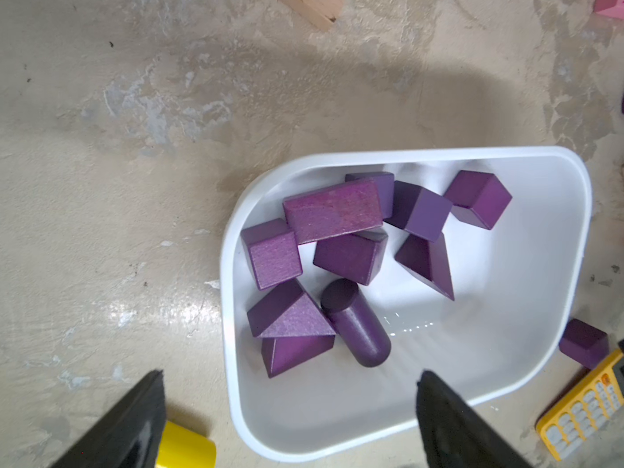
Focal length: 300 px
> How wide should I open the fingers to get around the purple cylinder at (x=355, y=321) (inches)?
About 1.1 inches
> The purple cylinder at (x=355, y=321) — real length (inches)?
About 2.6 inches
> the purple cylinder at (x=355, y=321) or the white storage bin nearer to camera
The purple cylinder
